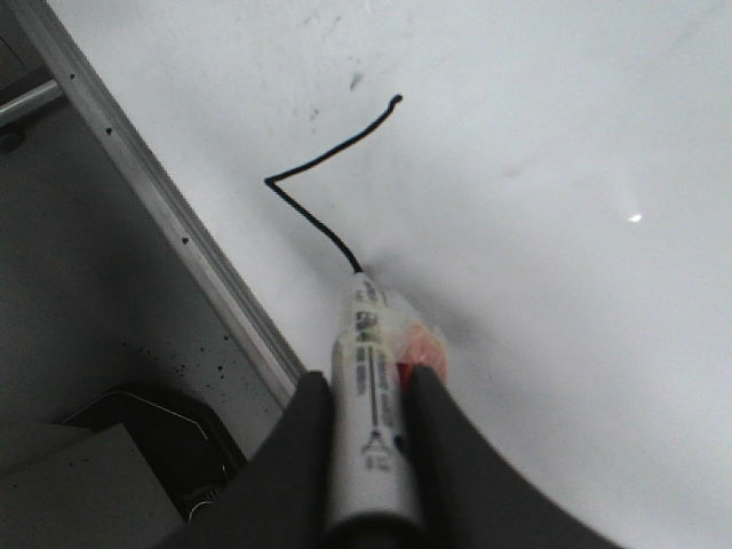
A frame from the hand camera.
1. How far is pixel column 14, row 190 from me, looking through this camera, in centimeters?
118.2
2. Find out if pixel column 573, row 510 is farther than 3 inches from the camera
yep
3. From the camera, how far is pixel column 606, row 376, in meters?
0.162
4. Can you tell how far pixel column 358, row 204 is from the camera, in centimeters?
19.1
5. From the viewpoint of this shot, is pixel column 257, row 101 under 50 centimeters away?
yep
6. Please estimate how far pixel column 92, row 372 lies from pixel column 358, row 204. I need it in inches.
43.8
